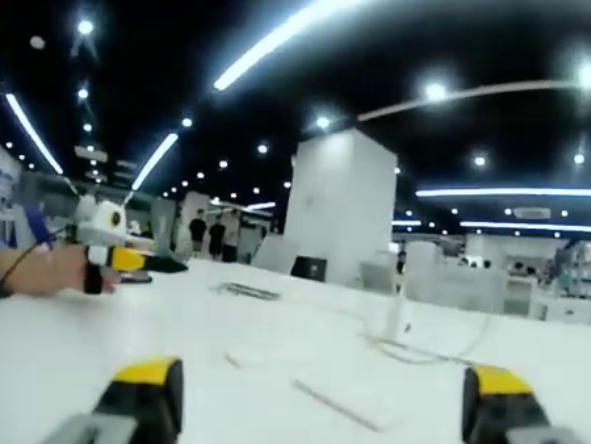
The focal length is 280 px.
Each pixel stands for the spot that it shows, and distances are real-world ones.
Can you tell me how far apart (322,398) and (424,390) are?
113mm

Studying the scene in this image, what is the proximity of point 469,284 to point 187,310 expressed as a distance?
1184mm

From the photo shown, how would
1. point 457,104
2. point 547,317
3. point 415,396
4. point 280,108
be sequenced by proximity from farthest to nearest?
point 280,108
point 457,104
point 547,317
point 415,396

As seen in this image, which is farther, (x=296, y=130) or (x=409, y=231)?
(x=409, y=231)

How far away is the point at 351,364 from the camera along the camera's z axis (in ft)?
0.993

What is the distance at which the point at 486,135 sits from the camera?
10.059ft

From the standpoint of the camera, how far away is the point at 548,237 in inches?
146.31

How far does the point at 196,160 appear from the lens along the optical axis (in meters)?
5.540

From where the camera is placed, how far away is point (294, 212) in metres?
4.104

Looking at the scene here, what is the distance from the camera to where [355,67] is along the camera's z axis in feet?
8.444

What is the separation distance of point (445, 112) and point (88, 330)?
3.768 meters

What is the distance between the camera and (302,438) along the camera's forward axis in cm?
14.9

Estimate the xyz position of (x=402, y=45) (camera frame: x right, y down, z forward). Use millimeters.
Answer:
(973, -1706, 2098)

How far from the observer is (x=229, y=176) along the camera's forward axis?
6.056 m

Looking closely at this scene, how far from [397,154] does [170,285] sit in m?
4.206

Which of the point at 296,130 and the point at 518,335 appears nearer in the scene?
the point at 518,335

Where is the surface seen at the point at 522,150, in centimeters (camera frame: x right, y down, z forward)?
(336.5, -114.9, 302.7)

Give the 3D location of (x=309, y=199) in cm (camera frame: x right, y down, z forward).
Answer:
(19.4, -32.5, 390.6)

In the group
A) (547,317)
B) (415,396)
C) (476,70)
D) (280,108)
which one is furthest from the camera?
(280,108)

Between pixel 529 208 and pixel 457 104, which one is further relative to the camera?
pixel 529 208

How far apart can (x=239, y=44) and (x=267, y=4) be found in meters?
0.626

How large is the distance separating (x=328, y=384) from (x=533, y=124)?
4.050 m

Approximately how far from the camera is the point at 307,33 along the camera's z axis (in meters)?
2.220
